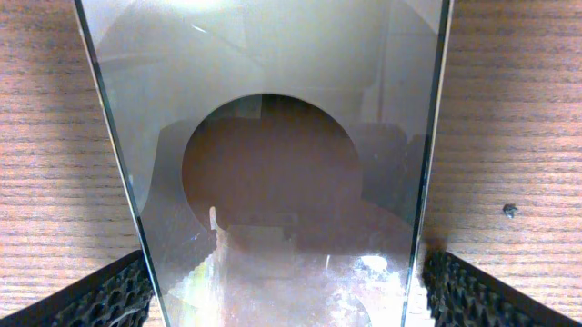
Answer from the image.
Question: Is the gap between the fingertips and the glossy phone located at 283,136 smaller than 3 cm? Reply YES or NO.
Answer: NO

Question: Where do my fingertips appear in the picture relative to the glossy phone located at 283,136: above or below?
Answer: below

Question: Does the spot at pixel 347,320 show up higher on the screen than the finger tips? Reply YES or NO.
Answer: NO

